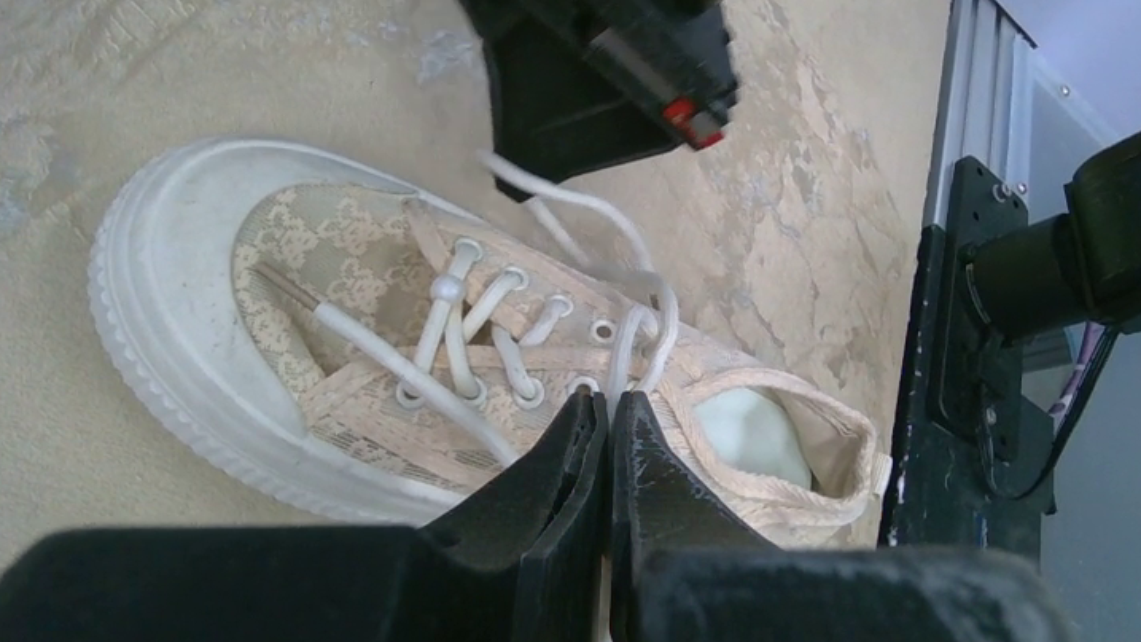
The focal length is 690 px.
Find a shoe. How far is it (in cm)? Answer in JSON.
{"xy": [358, 346], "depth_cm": 18.2}
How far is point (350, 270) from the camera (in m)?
0.200
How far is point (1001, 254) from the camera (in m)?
0.398
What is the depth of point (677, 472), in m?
0.097
